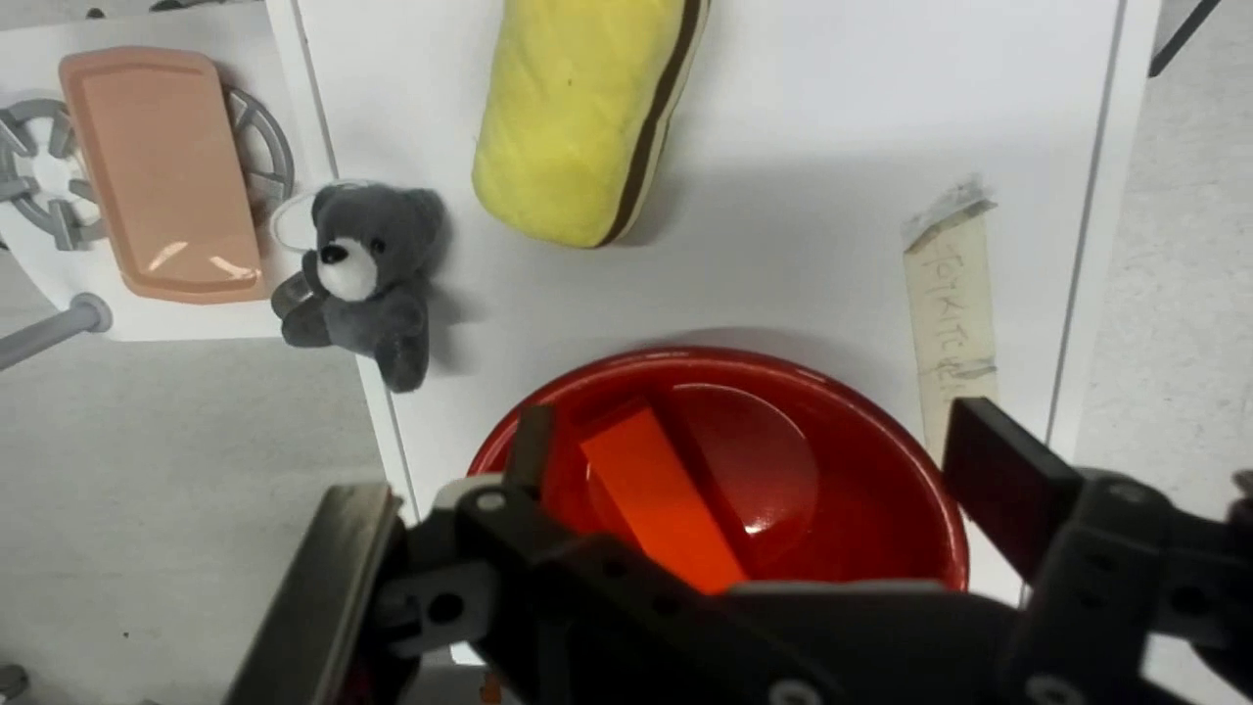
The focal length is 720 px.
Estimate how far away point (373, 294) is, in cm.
22.5
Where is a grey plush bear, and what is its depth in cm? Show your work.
Location: (358, 282)
Edges: (348, 349), (364, 185)
Apparent span = √((364 − 348)² + (349 − 185)²) = 165 px
Physical span ≈ 5.4 cm
Depth = focal length × physical span / apparent span = 720 × 5.4 / 165 = 23.6 cm
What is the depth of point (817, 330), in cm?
24.5
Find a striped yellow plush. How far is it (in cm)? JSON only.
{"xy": [593, 55], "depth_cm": 17.3}
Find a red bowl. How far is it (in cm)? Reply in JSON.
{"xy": [815, 478], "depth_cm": 26.2}
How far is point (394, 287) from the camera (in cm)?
23.1
